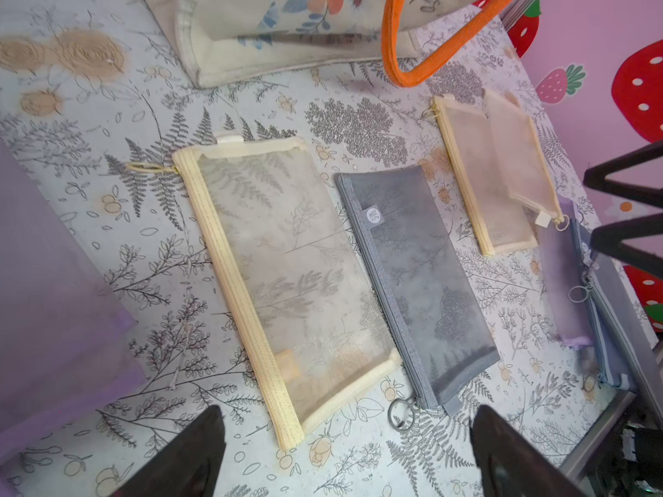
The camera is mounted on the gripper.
**Question:** the move, not forward, that aims the claw at the canvas bag at (236, 40)?
**Answer:** left by 11.1 centimetres; up by 14.2 centimetres

**Question:** How far does the grey-lilac pouch at (427, 297) sit from the gripper fingertips?
**Answer:** about 21.6 centimetres

**Question:** How far to the side of the end effector does the cream pouch at (313, 332) lie?
**Answer:** left by 3.3 centimetres

**Question:** find the forward offset of the cream pouch at (313, 332) from the fingertips along the gripper's axis
**Answer:** about 11.9 centimetres

